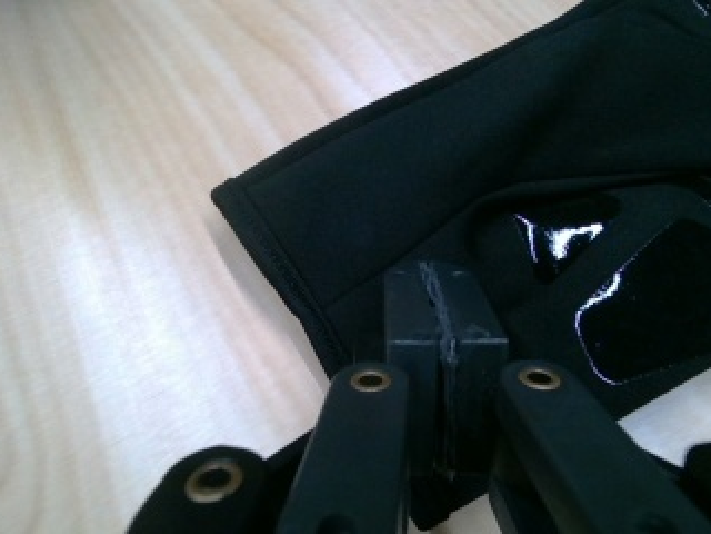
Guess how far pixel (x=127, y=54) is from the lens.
About 162 millimeters.
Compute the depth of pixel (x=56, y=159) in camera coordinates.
About 146 millimeters.
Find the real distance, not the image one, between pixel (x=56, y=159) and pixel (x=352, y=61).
About 93 millimeters.
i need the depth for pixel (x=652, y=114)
About 122 millimeters.
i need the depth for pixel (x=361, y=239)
About 106 millimeters.
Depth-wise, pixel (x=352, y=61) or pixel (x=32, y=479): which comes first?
Pixel (x=32, y=479).
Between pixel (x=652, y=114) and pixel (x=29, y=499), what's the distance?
About 173 millimeters.
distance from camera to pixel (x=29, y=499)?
About 107 millimeters.
